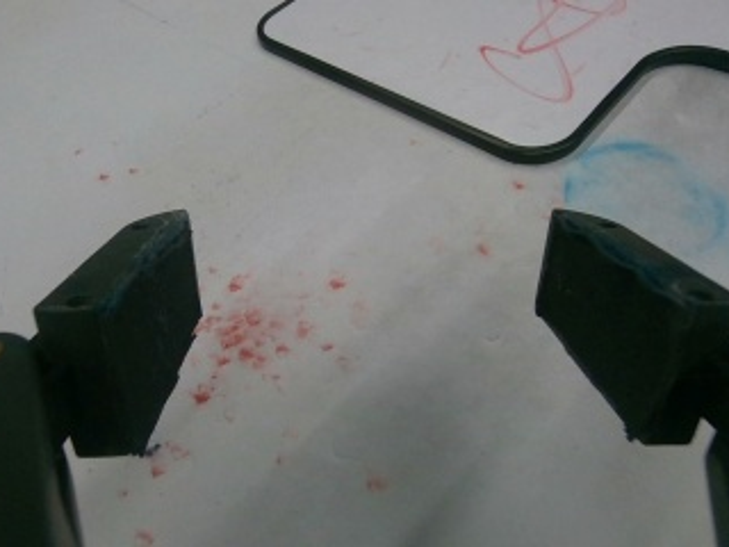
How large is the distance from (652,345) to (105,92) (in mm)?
239

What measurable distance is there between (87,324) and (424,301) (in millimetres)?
94

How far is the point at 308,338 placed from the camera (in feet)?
0.466

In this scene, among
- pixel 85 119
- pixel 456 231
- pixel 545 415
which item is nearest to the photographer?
pixel 545 415

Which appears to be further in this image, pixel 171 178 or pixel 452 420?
pixel 171 178

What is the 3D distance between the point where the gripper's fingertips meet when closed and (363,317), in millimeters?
40

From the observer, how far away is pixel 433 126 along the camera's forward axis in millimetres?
184

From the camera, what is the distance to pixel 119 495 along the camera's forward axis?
0.403 ft

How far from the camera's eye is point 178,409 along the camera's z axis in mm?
134

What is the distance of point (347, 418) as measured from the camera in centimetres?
12.8

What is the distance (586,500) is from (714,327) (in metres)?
0.057

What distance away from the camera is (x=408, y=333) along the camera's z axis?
14.0 centimetres

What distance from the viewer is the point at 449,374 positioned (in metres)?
0.132

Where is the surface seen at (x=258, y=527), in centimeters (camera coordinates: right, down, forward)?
(-2.5, 6.0, 11.6)

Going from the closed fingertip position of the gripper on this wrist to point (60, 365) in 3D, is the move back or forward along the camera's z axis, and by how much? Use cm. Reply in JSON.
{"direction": "back", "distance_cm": 3.6}

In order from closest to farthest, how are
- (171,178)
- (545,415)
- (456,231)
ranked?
(545,415)
(456,231)
(171,178)

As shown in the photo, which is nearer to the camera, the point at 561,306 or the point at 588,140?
the point at 561,306

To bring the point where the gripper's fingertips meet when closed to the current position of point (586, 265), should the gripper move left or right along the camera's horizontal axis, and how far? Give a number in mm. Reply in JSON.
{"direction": "right", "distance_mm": 41}

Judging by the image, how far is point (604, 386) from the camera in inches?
3.59

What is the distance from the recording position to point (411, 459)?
121 mm

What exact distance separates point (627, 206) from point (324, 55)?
0.136 meters

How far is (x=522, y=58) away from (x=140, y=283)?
0.573ft

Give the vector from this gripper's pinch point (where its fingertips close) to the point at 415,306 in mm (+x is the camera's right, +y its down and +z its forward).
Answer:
(14, 14, 37)

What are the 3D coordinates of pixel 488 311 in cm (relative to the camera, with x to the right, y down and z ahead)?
(3.5, 1.1, 14.1)

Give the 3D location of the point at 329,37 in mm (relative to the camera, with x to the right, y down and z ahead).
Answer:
(-16, -105, 220)

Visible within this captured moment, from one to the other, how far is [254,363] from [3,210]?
0.424 ft

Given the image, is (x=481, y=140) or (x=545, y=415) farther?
(x=481, y=140)
